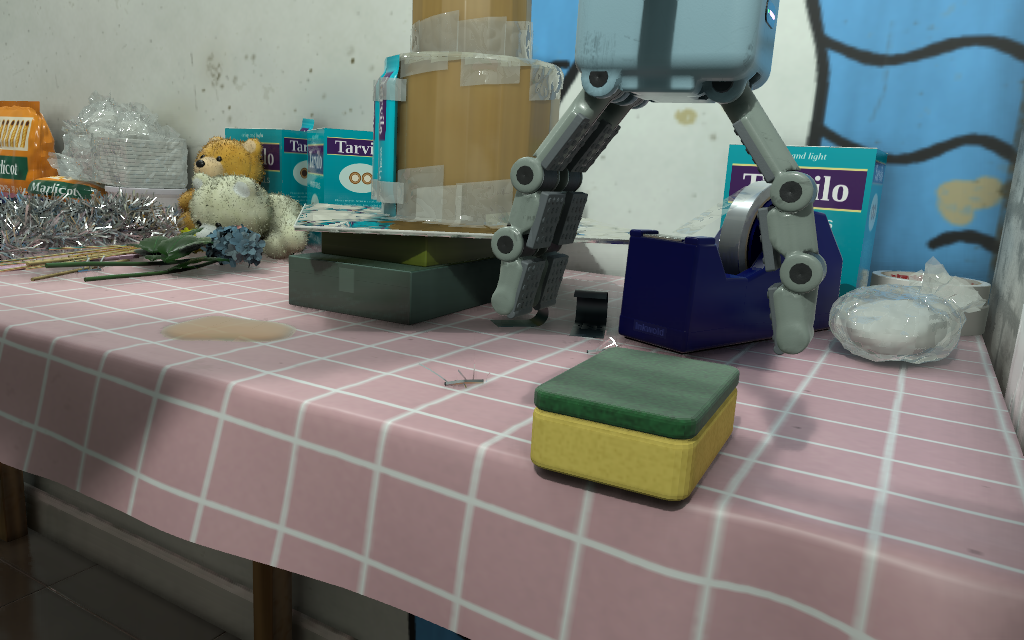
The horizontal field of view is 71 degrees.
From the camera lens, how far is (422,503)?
0.317 metres

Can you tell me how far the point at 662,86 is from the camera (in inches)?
10.52

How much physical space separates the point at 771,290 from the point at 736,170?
0.455 m

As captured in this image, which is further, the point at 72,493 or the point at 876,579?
the point at 72,493

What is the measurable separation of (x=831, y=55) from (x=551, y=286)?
544 mm

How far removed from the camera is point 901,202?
0.706 metres

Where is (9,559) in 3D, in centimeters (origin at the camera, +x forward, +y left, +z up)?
(153.4, 106.6, -50.8)

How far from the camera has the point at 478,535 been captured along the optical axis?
0.303 metres

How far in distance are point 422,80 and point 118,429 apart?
35.3 cm

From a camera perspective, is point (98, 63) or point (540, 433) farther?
point (98, 63)

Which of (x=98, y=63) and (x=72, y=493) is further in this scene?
(x=72, y=493)

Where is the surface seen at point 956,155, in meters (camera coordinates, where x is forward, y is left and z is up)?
(0.678, -0.417, 0.154)

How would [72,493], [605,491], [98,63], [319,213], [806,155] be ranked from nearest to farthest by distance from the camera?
[605,491] → [319,213] → [806,155] → [98,63] → [72,493]

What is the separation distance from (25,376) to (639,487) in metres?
0.393

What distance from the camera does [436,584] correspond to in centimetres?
31.3

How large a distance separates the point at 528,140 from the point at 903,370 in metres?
0.335

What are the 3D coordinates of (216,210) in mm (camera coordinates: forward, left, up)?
(806, 329, 122)

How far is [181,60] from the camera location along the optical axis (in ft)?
3.913

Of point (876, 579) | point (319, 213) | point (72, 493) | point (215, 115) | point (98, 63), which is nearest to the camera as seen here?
point (876, 579)

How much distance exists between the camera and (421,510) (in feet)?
1.041

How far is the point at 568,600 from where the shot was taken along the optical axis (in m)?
0.284

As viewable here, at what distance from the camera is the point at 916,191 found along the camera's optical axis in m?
0.699

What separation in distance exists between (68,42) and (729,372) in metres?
1.471
